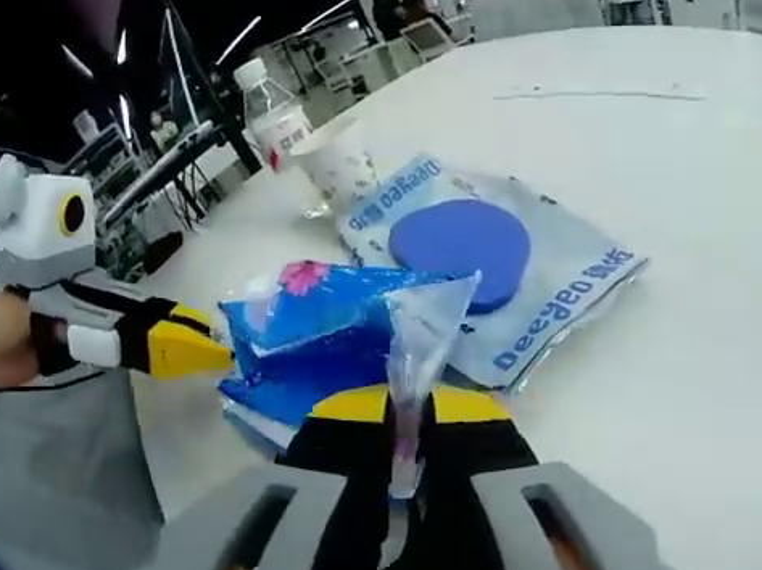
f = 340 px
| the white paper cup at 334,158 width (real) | 5.3 cm. |
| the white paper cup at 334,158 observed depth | 26.9 cm. |
